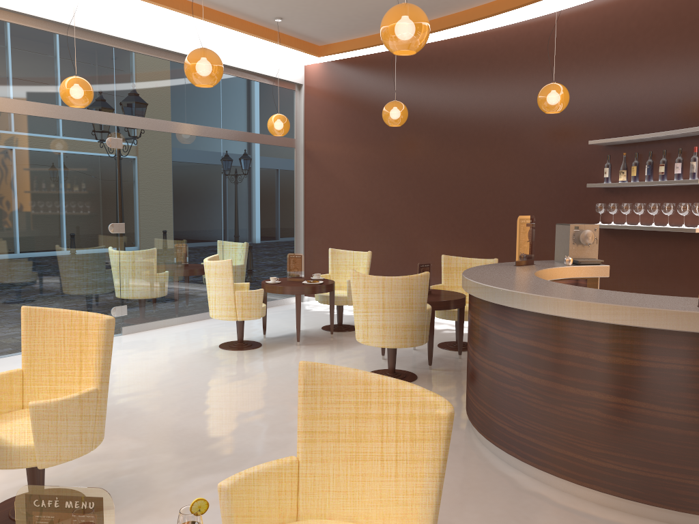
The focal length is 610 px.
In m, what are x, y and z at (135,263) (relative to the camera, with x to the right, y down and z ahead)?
(-2.63, 0.01, 7.43)

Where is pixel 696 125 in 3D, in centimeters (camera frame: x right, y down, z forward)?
(314, -124, 547)

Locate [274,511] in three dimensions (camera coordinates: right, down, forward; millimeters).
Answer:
(-263, 878, 2129)

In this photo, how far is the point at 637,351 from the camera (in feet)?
9.96

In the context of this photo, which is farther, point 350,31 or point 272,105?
point 272,105

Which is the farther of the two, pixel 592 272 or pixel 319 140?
pixel 319 140

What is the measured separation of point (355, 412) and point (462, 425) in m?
2.46

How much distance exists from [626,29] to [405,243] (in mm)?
3851

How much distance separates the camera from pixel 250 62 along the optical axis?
866 centimetres

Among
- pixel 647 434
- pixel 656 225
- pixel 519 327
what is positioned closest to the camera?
pixel 647 434

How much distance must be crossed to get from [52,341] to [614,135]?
18.4 feet

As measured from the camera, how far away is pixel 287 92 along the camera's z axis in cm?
945

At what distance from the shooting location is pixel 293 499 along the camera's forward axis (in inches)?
85.2

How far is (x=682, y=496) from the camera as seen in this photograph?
2981mm

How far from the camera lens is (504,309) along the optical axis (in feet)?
12.0

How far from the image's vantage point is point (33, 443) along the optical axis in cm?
284

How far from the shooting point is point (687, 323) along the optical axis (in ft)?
9.40

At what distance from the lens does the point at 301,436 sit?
218cm

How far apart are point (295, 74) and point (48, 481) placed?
24.1 feet

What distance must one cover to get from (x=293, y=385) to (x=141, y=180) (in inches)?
142

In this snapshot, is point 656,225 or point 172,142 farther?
point 172,142

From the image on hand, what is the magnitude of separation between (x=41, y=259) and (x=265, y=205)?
3496 millimetres

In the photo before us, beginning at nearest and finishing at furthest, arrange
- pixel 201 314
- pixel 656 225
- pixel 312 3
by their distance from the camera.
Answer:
1. pixel 656 225
2. pixel 312 3
3. pixel 201 314
